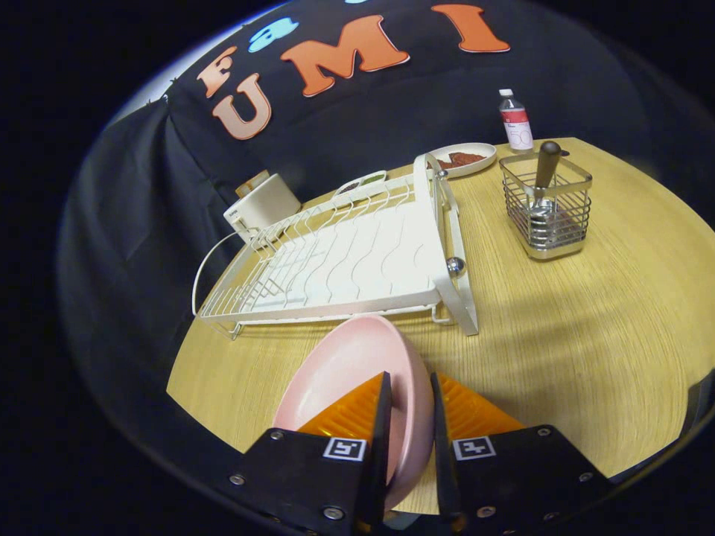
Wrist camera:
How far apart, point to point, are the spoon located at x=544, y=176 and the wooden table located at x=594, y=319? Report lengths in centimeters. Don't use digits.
Thirteen centimetres
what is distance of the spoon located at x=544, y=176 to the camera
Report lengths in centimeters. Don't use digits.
Twelve centimetres
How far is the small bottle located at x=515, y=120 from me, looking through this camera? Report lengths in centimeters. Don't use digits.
Thirty-two centimetres
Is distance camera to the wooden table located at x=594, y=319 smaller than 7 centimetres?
No
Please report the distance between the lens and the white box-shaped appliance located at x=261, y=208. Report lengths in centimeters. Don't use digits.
Fifty-seven centimetres
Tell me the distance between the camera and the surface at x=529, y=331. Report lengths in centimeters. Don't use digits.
Fifteen centimetres
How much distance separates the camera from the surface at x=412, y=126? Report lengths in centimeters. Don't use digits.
Fifty-seven centimetres
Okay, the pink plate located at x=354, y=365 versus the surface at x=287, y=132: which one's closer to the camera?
The pink plate located at x=354, y=365
